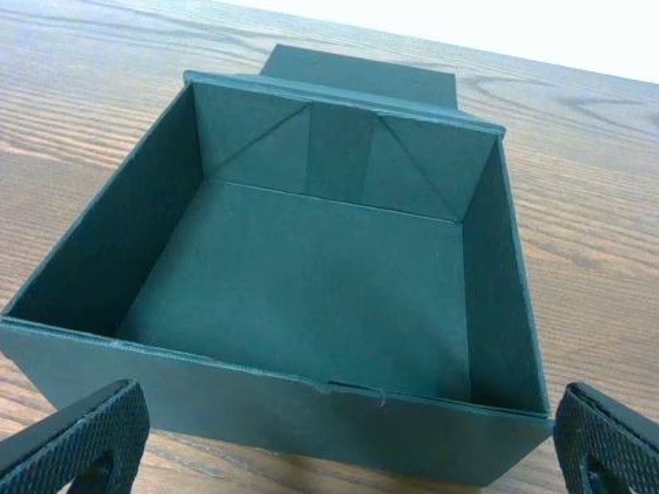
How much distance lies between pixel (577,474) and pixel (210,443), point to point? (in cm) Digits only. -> 17.0
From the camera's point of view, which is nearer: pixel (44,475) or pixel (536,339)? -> pixel (44,475)
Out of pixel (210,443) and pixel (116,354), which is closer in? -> pixel (116,354)
